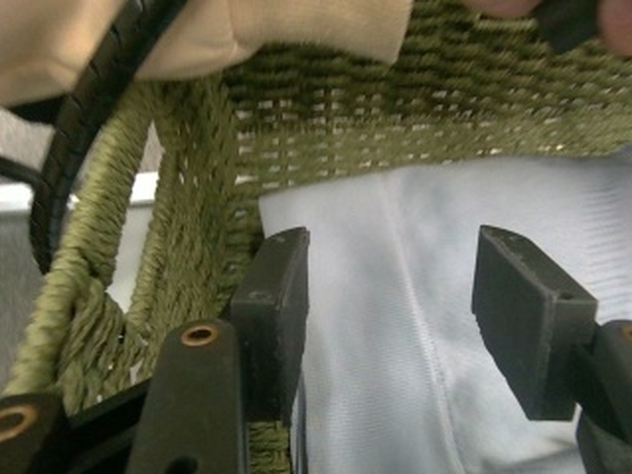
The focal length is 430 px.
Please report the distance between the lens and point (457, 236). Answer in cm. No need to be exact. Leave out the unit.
17
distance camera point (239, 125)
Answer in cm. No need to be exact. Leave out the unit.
28
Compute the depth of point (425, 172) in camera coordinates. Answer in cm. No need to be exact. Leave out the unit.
18
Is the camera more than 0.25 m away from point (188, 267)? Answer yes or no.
no
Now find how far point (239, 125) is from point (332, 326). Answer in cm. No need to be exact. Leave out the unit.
16
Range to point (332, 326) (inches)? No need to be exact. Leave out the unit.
7
